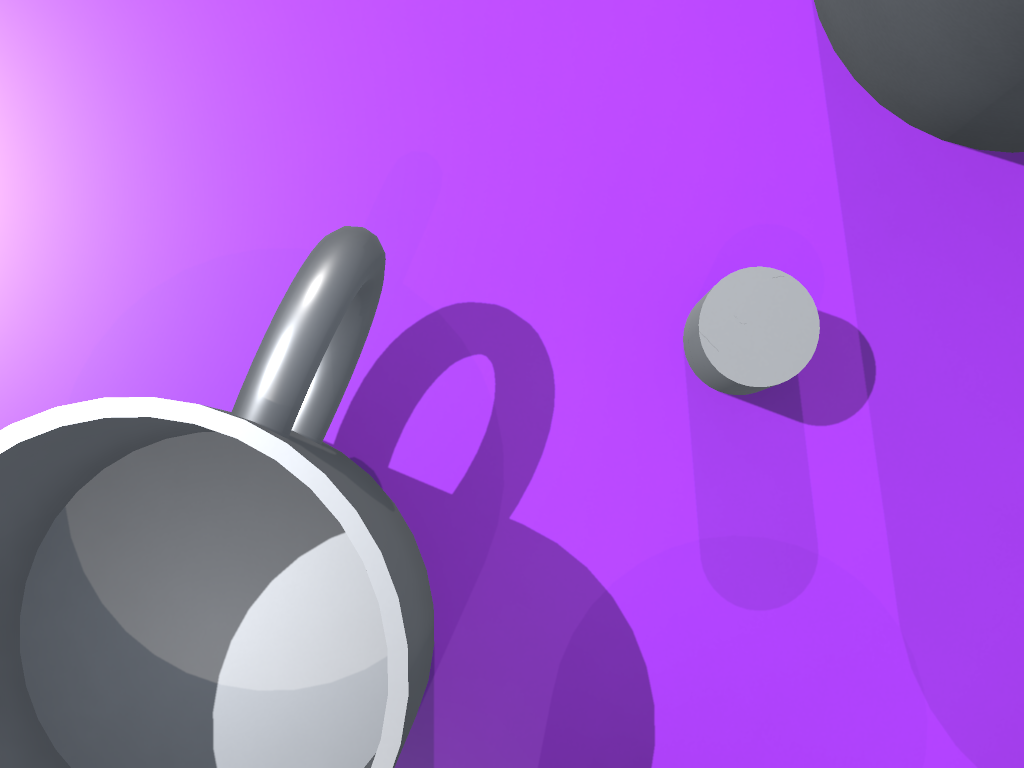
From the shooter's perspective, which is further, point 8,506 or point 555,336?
point 555,336

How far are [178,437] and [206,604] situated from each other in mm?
32

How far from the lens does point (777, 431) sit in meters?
0.326

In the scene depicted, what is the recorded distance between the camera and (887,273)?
1.075 ft

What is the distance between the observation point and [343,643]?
12.59 inches

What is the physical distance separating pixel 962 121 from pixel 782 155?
0.116ft

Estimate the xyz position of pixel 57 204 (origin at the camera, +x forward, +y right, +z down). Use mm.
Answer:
(329, -89, -35)

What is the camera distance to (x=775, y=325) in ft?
0.980

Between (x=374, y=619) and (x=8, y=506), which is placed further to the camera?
(x=374, y=619)

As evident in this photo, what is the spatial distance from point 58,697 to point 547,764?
94 millimetres

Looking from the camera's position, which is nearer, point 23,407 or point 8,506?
point 8,506

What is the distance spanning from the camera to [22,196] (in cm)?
32.9

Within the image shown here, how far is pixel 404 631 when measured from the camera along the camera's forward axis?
0.246 metres

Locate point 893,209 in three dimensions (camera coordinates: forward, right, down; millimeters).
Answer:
(329, 75, -34)

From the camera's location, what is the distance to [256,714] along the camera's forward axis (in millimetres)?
319

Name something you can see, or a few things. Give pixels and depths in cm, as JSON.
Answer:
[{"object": "mug", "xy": [214, 565], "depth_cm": 32.1}]

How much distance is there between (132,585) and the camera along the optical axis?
321 millimetres

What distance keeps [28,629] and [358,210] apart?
10.2 centimetres
